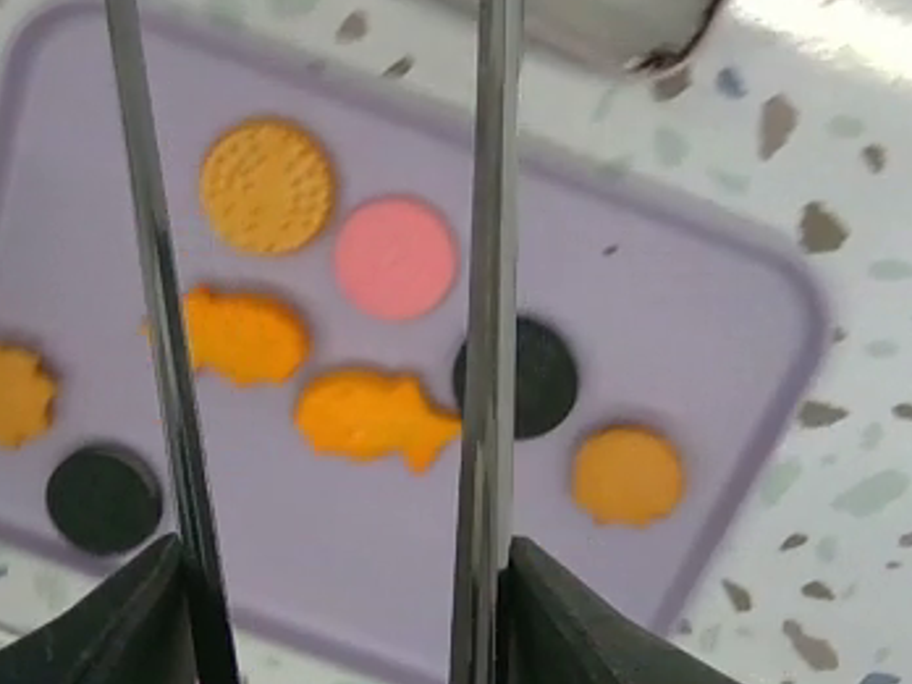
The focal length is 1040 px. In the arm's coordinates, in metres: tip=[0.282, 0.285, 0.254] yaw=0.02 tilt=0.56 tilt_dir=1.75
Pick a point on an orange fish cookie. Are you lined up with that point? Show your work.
Orange fish cookie: pixel (355, 412)
Where the gripper would land: (419, 278)
Error right in the picture: about -0.023 m
Error up in the picture: about -0.050 m
Picture right, in the arm's axes = (cos(yaw), sin(yaw)) = (cos(0.02), sin(0.02)) = (1.000, 0.020)
Picture up, in the arm's axes = (-sin(yaw), cos(yaw)) = (-0.020, 1.000)
Move = error right * picture right + error up * picture up = -0.023 * (1.000, 0.020) + (-0.050) * (-0.020, 1.000) = (-0.022, -0.050) m
New position = tip + move = (0.282, 0.285) + (-0.022, -0.050) = (0.260, 0.235) m
Distance to move = sqrt((-0.022)^2 + (-0.050)^2) = 0.055 m
Lined up (within 0.02 m)? 0.055 >= 0.02, so no
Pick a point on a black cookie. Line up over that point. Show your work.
Black cookie: pixel (106, 491)
Where the gripper would land: (419, 278)
Error right in the picture: about -0.123 m
Error up in the picture: about -0.087 m
Picture right, in the arm's axes = (cos(yaw), sin(yaw)) = (cos(0.02), sin(0.02)) = (1.000, 0.020)
Picture up, in the arm's axes = (-sin(yaw), cos(yaw)) = (-0.020, 1.000)
Move = error right * picture right + error up * picture up = -0.123 * (1.000, 0.020) + (-0.087) * (-0.020, 1.000) = (-0.121, -0.089) m
New position = tip + move = (0.282, 0.285) + (-0.121, -0.089) = (0.161, 0.196) m
Distance to move = sqrt((-0.121)^2 + (-0.089)^2) = 0.150 m
Lined up to begin with (within 0.02 m)? 0.150 >= 0.02, so no
